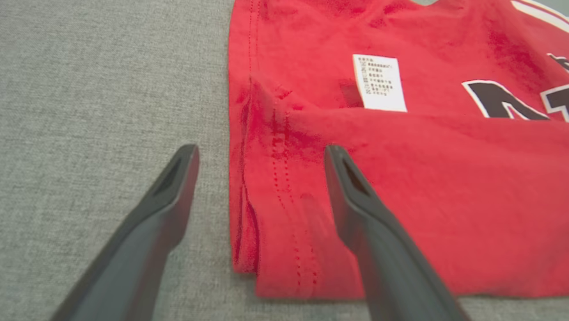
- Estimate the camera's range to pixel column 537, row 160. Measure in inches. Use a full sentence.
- From the viewpoint of this photo, pixel column 537, row 160 is 6.2 inches away.
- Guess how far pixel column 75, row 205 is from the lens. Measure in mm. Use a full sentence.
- From where the picture was taken, pixel column 75, row 205 is about 107 millimetres away.
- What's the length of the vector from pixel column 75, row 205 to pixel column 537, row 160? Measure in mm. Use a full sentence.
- From pixel column 75, row 205 to pixel column 537, row 160 it is 202 millimetres.
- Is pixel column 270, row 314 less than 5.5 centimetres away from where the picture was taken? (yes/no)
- no
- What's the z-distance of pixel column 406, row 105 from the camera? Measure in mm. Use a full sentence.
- Looking through the camera, pixel column 406, row 105 is about 171 millimetres away.
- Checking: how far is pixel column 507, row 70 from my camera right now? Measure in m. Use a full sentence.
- Seen from the camera, pixel column 507, row 70 lies at a depth of 0.216 metres.
